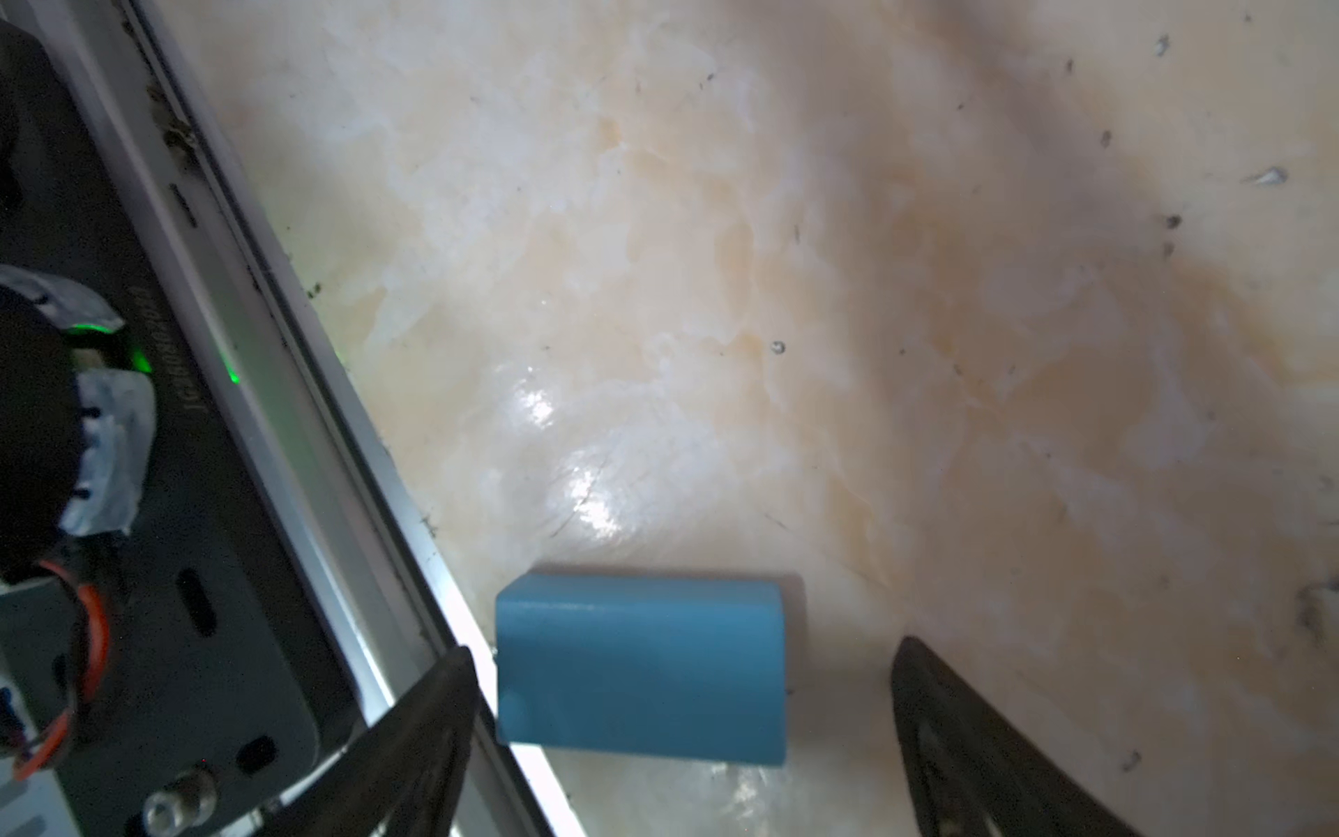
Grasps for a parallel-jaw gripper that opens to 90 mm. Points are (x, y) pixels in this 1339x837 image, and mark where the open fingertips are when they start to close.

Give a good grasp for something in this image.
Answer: [[644, 523], [644, 775]]

